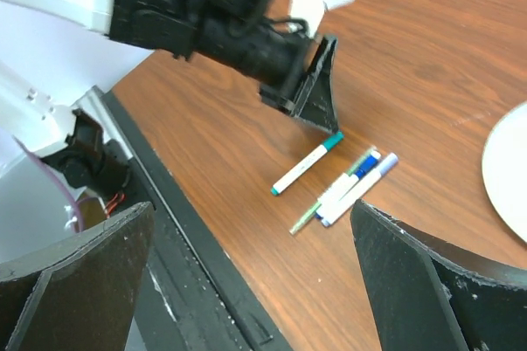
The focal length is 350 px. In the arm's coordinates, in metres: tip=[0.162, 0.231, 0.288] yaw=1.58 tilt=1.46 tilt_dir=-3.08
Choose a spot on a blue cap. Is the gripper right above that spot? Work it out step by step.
Blue cap: at (331, 141)
Where the gripper would land: (349, 313)
Gap right in the image ≈ 0.008 m (measured parallel to the ground, though from here the point appears left of the landing spot)
Gap up in the image ≈ 0.213 m
Image right, in the arm's axes = (cos(yaw), sin(yaw)) = (cos(1.58), sin(1.58)) = (-0.009, 1.000)
Image up, in the arm's axes = (-sin(yaw), cos(yaw)) = (-1.000, -0.009)
Move = gap right × image right + gap up × image up = 0.008 × (-0.009, 1.000) + 0.213 × (-1.000, -0.009) = (-0.213, 0.006) m
New position = tip + move = (0.162, 0.231) + (-0.213, 0.006) = (-0.051, 0.237) m
Distance to move = √((-0.213)² + 0.006²) = 0.213 m
Lined up (within 0.02 m)? 0.213 ≥ 0.02, so no
